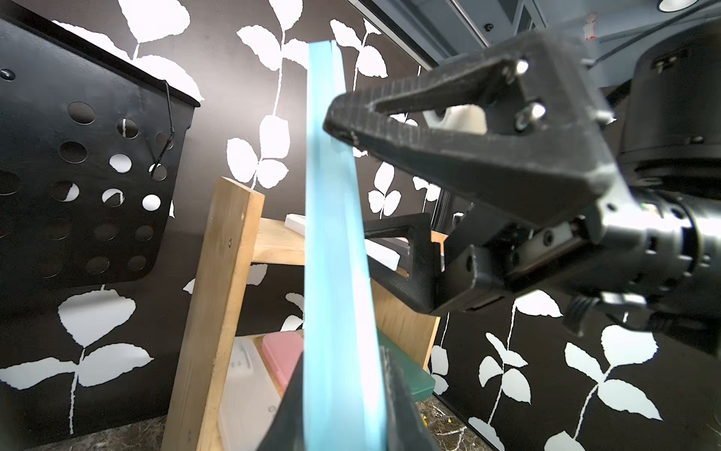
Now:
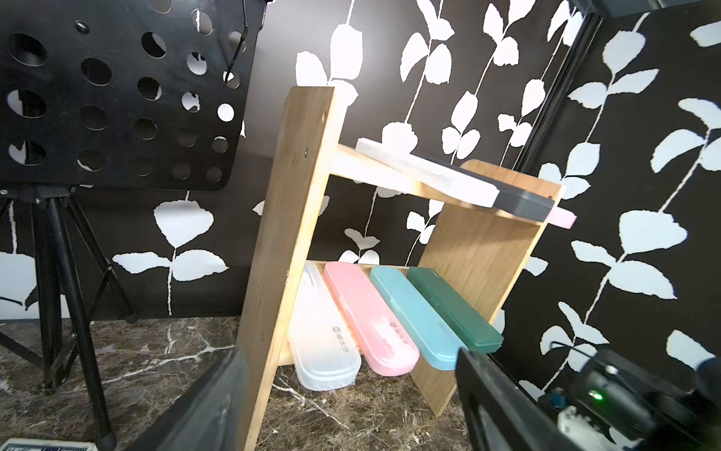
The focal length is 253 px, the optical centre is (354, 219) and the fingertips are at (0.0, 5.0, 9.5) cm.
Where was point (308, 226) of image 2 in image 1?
[233, 312]
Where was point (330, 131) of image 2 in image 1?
[249, 226]
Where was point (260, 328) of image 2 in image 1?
[187, 426]
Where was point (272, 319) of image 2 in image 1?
[200, 413]
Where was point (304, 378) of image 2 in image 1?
out of view
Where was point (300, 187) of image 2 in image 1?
[225, 275]
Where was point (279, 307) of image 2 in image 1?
[206, 399]
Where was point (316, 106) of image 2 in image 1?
[237, 203]
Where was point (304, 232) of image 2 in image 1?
[229, 318]
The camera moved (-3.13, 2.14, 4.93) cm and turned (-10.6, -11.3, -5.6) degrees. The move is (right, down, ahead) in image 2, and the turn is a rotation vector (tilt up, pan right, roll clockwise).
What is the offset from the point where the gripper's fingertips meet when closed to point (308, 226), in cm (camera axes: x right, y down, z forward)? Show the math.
In image 1: (233, 312)
Lens distortion: small, but non-square pixels can throw off triangulation
Estimated depth ≈ 23.3 cm
Right of the camera = (x − centre x) × depth ÷ focal length = (308 − 354) × 23.3 ÷ 253 = -4.2 cm
Down from the camera = (y − centre y) × depth ÷ focal length = (226 − 219) × 23.3 ÷ 253 = 0.6 cm
From the fingertips = (right, down, depth) − fingertips = (-4.2, 0.6, 23.3) − (0.0, 5.0, 9.5) = (-4.2, -4.4, 13.8) cm
If I closed now, would that point be between the fingertips? no
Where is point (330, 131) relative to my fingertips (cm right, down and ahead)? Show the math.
In image 1: (249, 226)
Lens distortion: small, but non-square pixels can throw off triangulation
Estimated depth ≈ 20.9 cm
Right of the camera ≈ -1.9 cm
Down from the camera ≈ -6.8 cm
From the fingertips = (right, down, depth) − fingertips = (-1.9, -6.8, 20.9) − (0.0, 5.0, 9.5) = (-1.9, -11.8, 11.4) cm
If I closed now, would that point be between the fingertips? no
